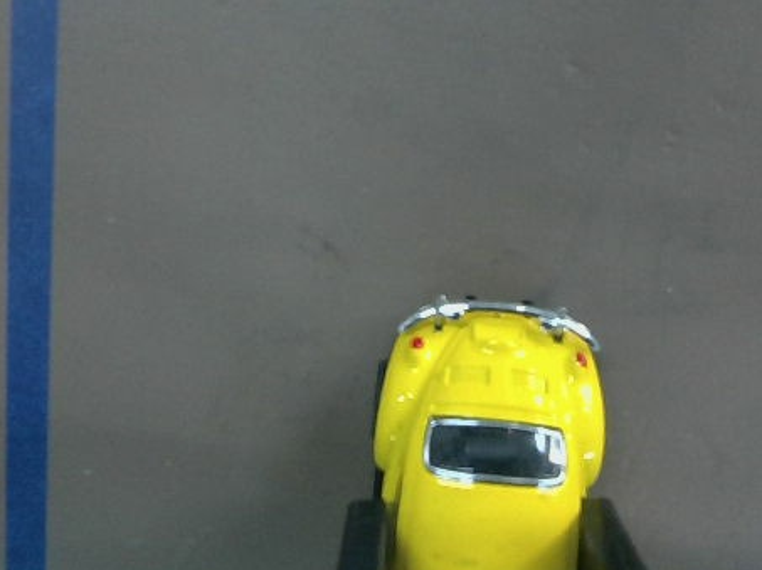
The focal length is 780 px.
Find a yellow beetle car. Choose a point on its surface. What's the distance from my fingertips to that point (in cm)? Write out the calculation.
Where the fingertips would meet: pixel (480, 552), depth ~ 16.0 cm
Yellow beetle car: pixel (490, 412), depth ~ 14.4 cm
Forward = object depth - fingertip depth = 14.4 - 16.0 = -1.6 cm
Right of the fingertips ~ 0.1 cm
Down from the fingertips ~ -3.2 cm
Straight-line distance = sqrt(forward**2 + right**2 + down**2) = sqrt((-1.6)**2 + 0.1**2 + (-3.2)**2) = 3.6 cm
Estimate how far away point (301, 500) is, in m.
0.183
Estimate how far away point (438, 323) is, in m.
0.158
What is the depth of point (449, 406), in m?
0.145
